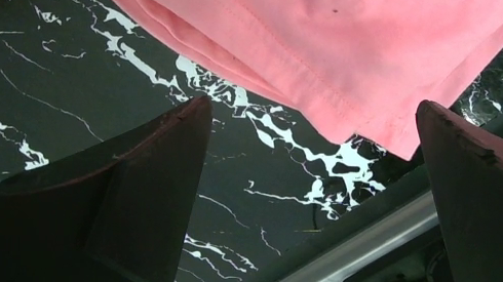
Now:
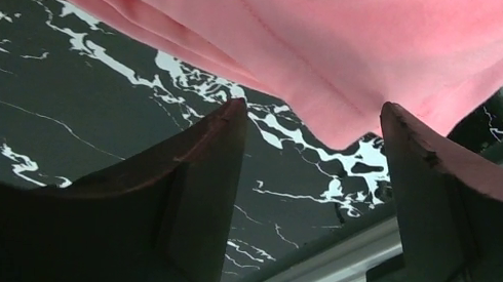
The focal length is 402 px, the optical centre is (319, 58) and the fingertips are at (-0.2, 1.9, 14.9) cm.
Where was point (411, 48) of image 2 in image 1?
[390, 55]
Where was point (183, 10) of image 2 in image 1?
[215, 29]
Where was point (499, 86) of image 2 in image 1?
[462, 91]
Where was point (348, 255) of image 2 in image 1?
[326, 266]
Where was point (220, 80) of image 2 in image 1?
[227, 81]
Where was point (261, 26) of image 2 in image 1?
[275, 40]
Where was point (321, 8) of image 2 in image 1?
[322, 25]
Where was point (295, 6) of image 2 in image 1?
[302, 24]
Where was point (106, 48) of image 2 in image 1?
[136, 50]
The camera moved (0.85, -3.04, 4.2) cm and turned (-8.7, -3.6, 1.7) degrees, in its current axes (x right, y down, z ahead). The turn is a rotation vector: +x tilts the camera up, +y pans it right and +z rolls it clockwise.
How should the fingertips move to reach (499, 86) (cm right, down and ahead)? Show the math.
Match in image 1: (462, 91)
Lens distortion: small
Corrected for the turn = (462, 91) rotated by (8.7, 3.6, -1.7) degrees = (491, 25)
Parallax in y = 25 - 86 = -61 px
Pixels from centre = 25 - 58 = -33 px
Depth = (focal length * move down - pixels from centre * move ahead) / parallax = (402 * (-3.04) - (-33) * 4.2) / (-61) = (-1222.08 - (-138.6)) / (-61) = -1083.48 / (-61) = 17.8 cm
Right of the camera = (x - centre x) * depth / focal length = (499 - 319) * 17.8 / 402 = 8.0 cm
Down from the camera = (y - centre y) * depth / focal length = (86 - 58) * 17.8 / 402 = 1.2 cm
Offset = (right, down, depth) - fingertips = (8.0, 1.2, 17.8) - (-0.2, 1.9, 14.9) = (8.2, -0.7, 2.9) cm
Between the fingers? no
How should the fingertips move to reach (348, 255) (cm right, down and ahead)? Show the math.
Match in image 1: (326, 266)
Lens distortion: small
Corrected for the turn = (326, 266) rotated by (8.7, 3.6, -1.7) degrees = (355, 194)
Parallax in y = 194 - 255 = -61 px
Pixels from centre = 194 - 58 = 136 px
Depth = (focal length * move down - pixels from centre * move ahead) / parallax = (402 * (-3.04) - 136 * 4.2) / (-61) = (-1222.08 - 571.2) / (-61) = -1793.28 / (-61) = 29.4 cm
Right of the camera ~ 2.1 cm
Down from the camera ~ 14.6 cm
Offset = (right, down, depth) - fingertips = (2.1, 14.6, 29.4) - (-0.2, 1.9, 14.9) = (2.3, 12.7, 14.5) cm
Between the fingers? no
